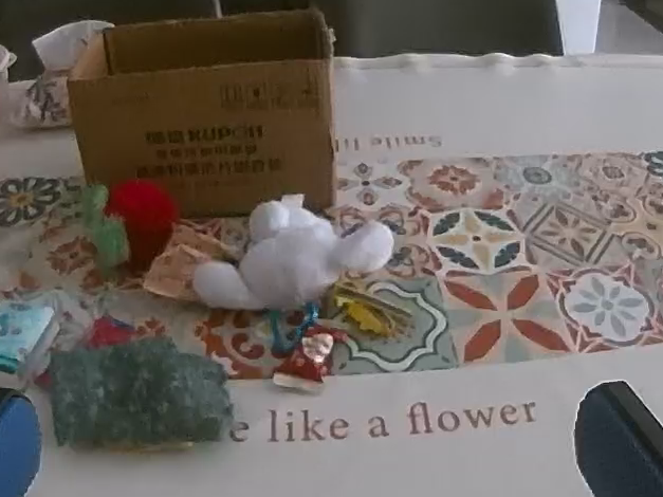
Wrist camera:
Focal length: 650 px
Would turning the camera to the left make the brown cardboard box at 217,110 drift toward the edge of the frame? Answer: no
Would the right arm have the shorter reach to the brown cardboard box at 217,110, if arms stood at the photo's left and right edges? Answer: no
